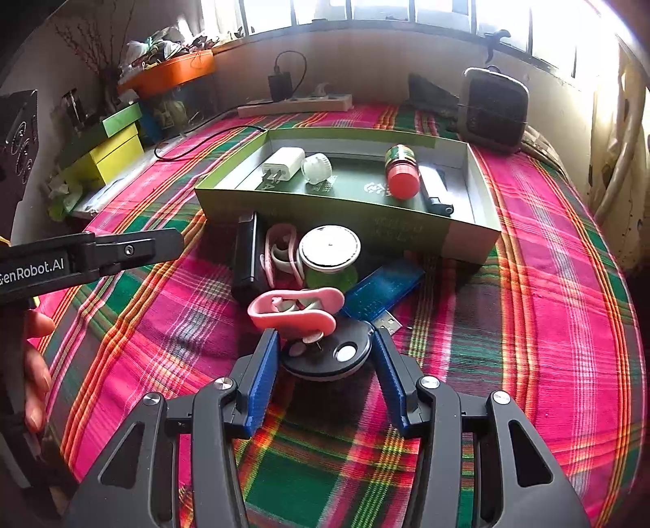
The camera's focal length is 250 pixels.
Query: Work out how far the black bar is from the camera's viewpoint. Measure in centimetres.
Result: 14.5
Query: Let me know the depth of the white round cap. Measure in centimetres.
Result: 21.5
